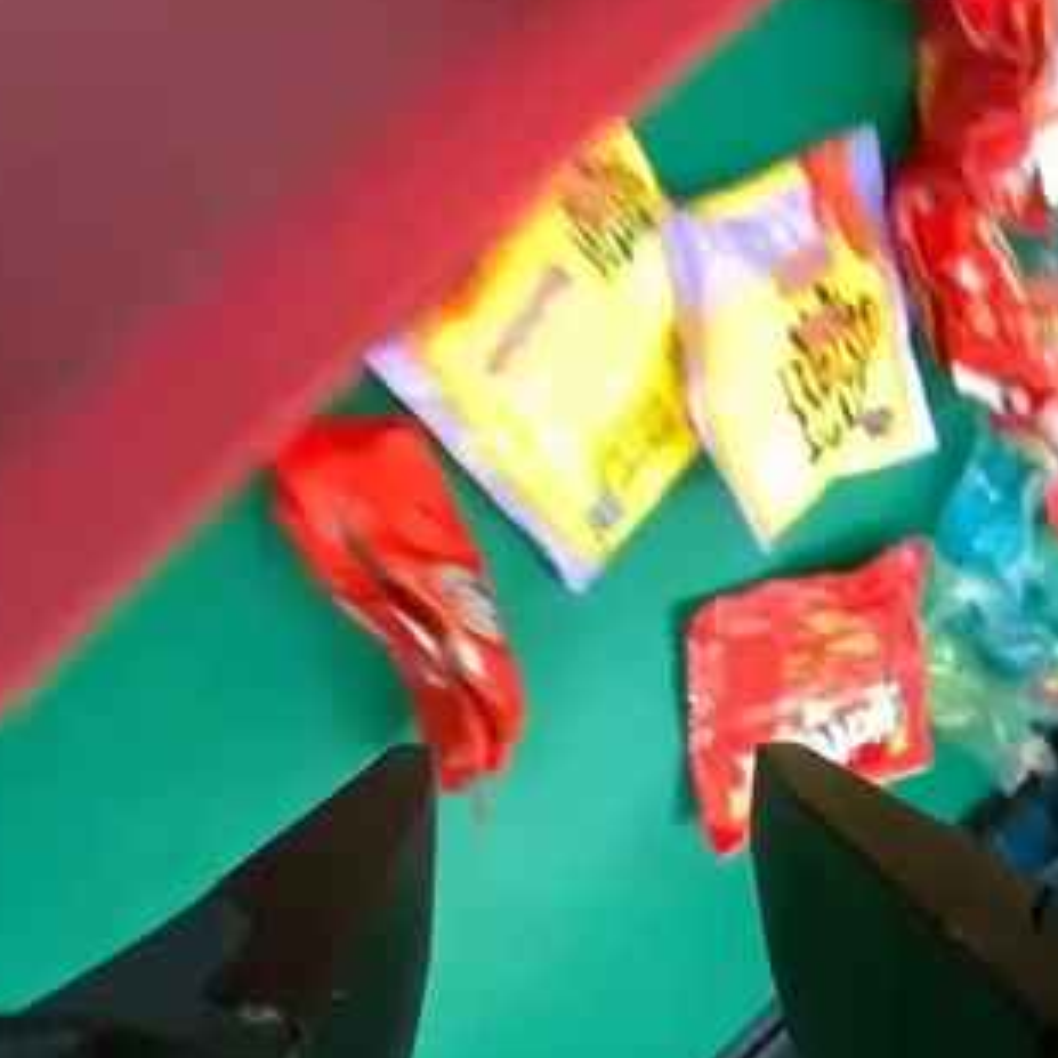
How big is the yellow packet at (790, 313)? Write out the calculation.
True size ≈ 7.2 cm
Opposite edges: (762, 172), (825, 484)
Size in pixels = sqrt((825 - 762)^2 + (484 - 172)^2) = 318 px
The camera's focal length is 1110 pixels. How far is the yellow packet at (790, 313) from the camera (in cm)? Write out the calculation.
Distance = focal length * true size / size in pixels = 1110 * 7.2 / 318 = 25.1 cm
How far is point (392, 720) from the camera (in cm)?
25.1
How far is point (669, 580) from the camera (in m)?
0.279
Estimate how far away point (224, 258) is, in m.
0.199
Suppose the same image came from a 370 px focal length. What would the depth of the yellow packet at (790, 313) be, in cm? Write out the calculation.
Distance = focal length * true size / size in pixels = 370 * 7.2 / 318 = 8.4 cm
